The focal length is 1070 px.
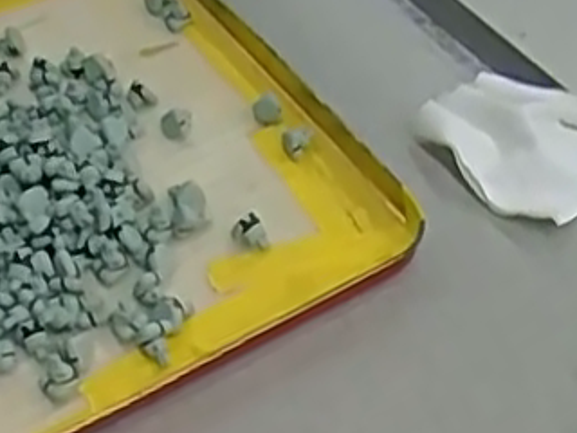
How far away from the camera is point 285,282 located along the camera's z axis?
37.9 centimetres

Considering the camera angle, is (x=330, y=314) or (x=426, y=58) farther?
(x=426, y=58)

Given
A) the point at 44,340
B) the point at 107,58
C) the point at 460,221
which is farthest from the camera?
the point at 107,58

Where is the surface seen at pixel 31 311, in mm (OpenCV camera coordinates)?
(-90, 33, 369)

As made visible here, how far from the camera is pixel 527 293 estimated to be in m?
0.391

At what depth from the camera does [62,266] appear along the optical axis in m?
0.382

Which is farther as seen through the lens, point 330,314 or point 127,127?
point 127,127

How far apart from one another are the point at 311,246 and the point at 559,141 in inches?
4.44

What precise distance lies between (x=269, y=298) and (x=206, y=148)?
9.0cm

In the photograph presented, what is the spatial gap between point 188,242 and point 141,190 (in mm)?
30

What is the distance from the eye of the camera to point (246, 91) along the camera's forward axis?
17.89 inches

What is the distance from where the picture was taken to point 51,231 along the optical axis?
15.27 inches

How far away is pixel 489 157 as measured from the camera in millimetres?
423

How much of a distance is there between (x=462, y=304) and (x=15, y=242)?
164mm

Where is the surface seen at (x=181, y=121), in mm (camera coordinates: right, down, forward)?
(-45, -39, 442)

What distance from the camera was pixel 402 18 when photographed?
1.606ft

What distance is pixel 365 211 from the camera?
0.405m

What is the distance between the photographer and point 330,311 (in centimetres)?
38.1

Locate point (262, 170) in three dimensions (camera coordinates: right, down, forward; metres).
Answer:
(-0.011, -0.018, 0.423)

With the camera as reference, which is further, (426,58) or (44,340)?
(426,58)

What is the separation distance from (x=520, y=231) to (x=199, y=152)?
0.132m

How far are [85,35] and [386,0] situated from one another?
14.1 cm

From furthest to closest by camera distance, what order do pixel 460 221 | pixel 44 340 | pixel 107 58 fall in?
pixel 107 58 → pixel 460 221 → pixel 44 340
